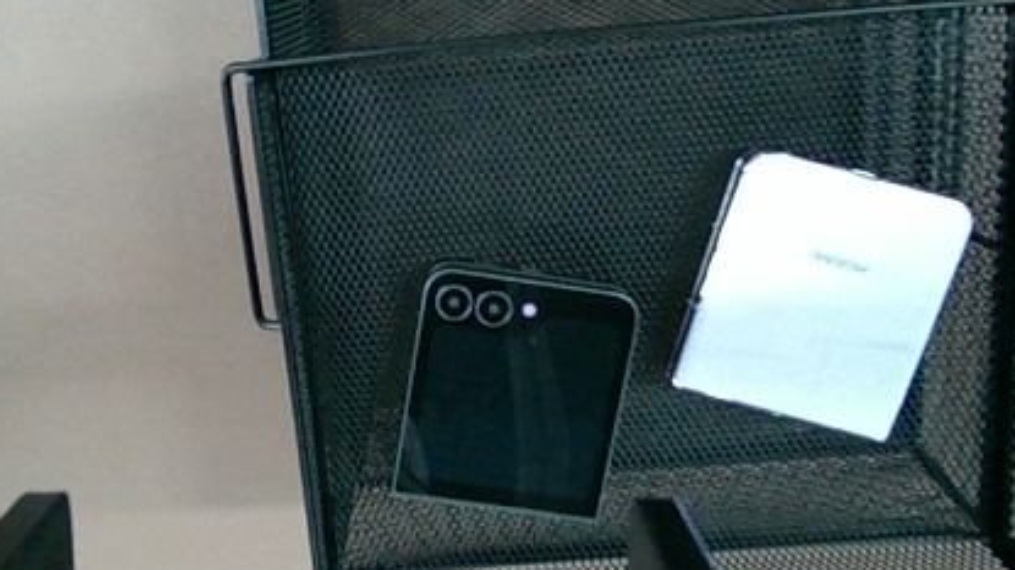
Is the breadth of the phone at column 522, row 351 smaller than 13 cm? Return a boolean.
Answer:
true
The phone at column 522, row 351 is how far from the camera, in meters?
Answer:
The phone at column 522, row 351 sits about 0.310 m away.
